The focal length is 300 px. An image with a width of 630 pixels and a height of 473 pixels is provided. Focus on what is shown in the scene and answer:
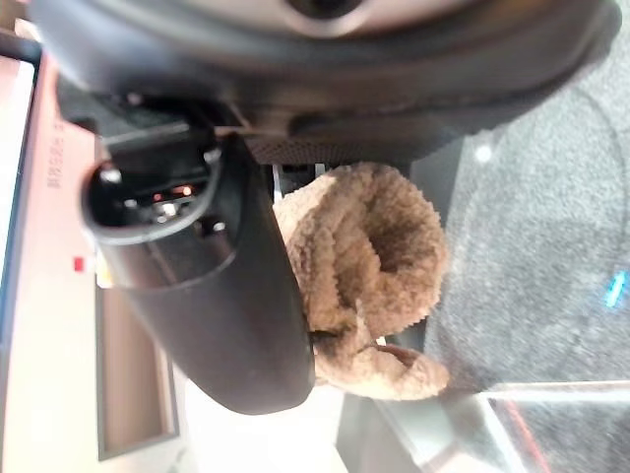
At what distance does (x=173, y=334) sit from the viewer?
7.7cm

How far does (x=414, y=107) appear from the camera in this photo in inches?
2.40

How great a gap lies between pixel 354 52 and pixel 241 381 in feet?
0.28

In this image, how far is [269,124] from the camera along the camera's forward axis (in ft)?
0.21

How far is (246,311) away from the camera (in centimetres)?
7.6

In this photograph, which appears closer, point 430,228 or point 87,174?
point 87,174

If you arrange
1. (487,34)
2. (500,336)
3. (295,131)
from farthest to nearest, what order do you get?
1. (500,336)
2. (295,131)
3. (487,34)

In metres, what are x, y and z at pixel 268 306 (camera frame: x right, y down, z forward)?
(-0.011, 0.016, 0.079)

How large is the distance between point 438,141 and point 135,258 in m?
0.08

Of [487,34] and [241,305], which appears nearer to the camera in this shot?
[487,34]

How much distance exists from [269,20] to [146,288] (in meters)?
0.06

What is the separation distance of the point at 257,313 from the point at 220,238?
0.03m

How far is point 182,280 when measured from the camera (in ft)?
0.21

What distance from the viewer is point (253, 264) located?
0.234 ft

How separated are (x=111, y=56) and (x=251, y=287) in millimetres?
51

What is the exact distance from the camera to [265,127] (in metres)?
0.07

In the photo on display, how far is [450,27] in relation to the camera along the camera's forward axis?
48mm

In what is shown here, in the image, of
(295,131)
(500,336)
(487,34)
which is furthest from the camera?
(500,336)

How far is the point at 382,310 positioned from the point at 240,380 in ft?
0.15

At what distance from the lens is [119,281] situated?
0.216ft

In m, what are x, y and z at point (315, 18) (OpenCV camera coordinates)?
(0.001, -0.035, 0.046)

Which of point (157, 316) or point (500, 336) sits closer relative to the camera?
point (157, 316)

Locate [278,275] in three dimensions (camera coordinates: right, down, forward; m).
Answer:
(-0.009, 0.008, 0.079)
